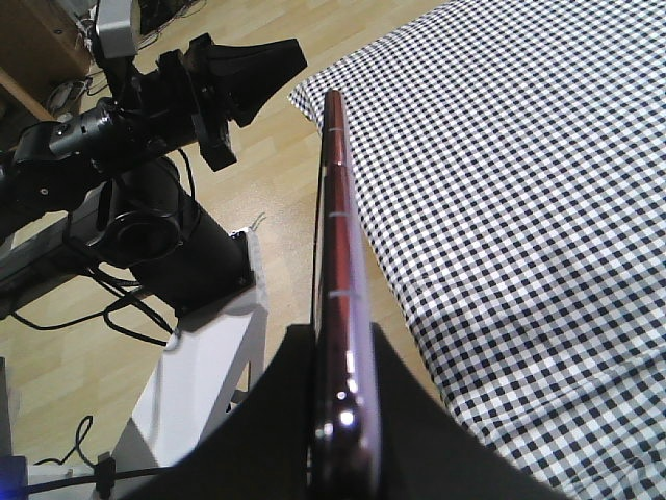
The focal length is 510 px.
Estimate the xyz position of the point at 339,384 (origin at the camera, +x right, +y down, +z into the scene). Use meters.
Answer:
(0.001, 0.024, 0.084)

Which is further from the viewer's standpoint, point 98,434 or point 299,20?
point 299,20

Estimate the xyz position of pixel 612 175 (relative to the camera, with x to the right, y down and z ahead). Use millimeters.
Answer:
(409, -88, 761)

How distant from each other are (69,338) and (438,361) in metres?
1.55

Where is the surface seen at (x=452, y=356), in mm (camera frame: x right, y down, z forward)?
(159, 163, 692)

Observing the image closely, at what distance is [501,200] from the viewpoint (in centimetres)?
80.4

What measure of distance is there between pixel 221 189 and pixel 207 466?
1965 millimetres

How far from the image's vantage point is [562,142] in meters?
0.83

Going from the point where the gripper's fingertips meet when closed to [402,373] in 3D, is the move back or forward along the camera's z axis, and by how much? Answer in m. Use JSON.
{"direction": "back", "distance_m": 0.028}

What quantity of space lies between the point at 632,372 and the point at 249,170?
1.59m

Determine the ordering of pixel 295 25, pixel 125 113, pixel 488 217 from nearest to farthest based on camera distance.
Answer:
pixel 125 113 < pixel 488 217 < pixel 295 25

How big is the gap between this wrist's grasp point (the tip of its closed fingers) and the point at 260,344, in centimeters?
44.9

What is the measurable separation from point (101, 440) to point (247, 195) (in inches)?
35.72

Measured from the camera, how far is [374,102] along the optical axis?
3.550ft

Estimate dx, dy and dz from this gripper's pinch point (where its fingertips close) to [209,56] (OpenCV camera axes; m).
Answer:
(-0.096, -0.170, 0.284)

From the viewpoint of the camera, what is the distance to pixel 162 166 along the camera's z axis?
1.436 ft

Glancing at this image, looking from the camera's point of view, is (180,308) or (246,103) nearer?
(246,103)

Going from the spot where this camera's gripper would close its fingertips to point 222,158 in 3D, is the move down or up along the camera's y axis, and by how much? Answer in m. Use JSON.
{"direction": "up", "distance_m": 0.088}

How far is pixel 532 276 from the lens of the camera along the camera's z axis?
2.328 feet

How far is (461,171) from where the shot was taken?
2.850 ft

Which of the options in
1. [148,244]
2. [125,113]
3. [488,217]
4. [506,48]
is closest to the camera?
[125,113]

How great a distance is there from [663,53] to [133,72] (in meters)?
0.88

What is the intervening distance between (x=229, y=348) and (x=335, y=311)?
45.9cm

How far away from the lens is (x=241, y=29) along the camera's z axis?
2.67 metres

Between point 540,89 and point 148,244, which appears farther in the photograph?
point 540,89

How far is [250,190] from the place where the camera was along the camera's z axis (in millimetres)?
1906

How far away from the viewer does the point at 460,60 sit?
3.456 feet
